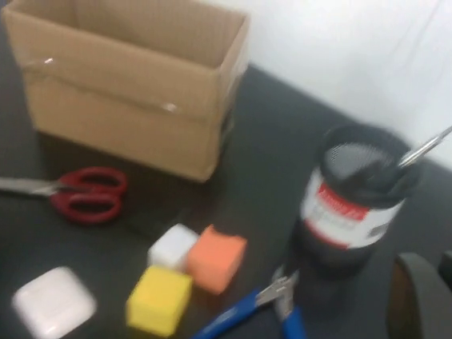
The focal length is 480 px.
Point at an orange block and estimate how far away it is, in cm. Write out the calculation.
Position in the image: (215, 257)
Edge pixels: (200, 286), (226, 235)
Size in pixels = √((226 - 200)² + (286 - 235)²) = 57 px
Actual size ≈ 4.9 cm
Distance = focal length × actual size / size in pixels = 480 × 4.9 / 57 = 41.3 cm
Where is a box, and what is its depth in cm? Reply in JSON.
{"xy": [132, 79], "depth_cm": 42.2}
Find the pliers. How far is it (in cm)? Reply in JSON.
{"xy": [278, 293], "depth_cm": 41.3}
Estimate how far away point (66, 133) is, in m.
0.50
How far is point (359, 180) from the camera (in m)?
0.43
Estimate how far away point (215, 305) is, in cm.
40.2
